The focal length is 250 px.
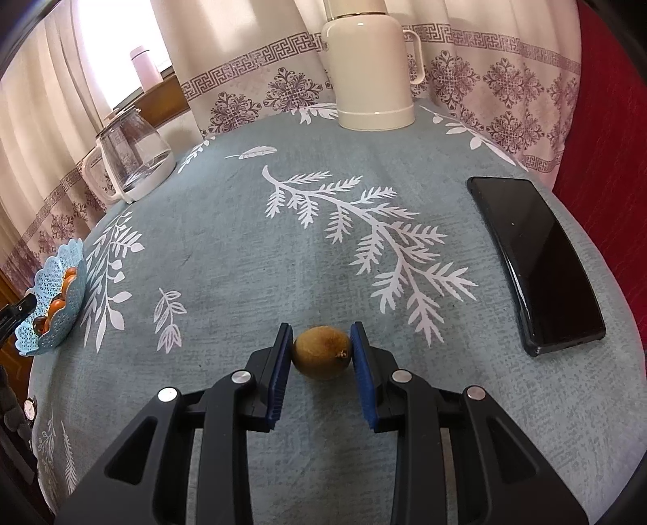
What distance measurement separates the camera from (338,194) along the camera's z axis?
0.224 metres

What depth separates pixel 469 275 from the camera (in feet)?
0.456

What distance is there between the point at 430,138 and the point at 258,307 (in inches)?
11.12

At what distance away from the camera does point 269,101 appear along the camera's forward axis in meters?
0.498

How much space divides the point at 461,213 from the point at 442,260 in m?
0.056

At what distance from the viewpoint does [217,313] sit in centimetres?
16.7

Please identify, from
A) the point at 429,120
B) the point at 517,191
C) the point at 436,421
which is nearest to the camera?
the point at 436,421

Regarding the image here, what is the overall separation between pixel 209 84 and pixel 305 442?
66.2cm

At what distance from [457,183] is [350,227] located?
11.5 cm

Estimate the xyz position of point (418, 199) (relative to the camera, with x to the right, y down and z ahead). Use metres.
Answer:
(0.083, -0.057, 0.196)

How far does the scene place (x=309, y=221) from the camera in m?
0.206

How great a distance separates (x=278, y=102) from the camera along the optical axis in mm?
502

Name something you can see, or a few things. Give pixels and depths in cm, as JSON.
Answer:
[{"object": "black phone", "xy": [534, 263], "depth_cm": 12.1}]

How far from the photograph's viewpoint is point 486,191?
173 millimetres

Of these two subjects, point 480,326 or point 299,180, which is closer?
point 480,326

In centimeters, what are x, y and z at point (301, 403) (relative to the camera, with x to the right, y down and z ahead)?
(-1.0, 7.2, 11.5)

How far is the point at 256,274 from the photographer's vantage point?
18.2cm

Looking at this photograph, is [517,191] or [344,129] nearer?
[517,191]
